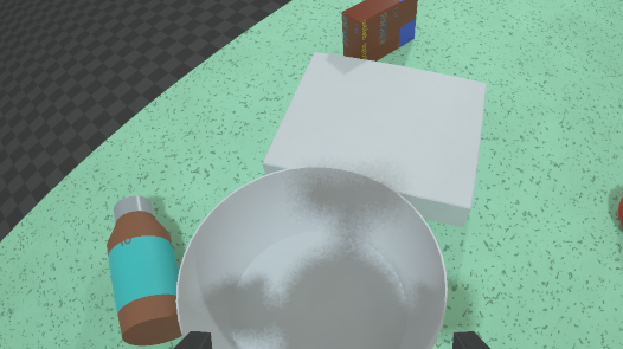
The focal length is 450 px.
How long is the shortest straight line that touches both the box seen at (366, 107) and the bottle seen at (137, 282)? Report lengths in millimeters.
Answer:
80
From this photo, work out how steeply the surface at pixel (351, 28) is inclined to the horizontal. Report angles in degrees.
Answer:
90
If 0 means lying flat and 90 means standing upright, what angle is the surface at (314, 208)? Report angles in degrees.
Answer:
69
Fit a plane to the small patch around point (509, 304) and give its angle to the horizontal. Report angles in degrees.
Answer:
0
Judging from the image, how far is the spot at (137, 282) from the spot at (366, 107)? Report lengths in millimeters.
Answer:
202
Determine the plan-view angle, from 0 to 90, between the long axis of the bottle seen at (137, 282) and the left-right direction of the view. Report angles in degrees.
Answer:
70
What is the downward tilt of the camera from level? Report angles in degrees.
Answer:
56
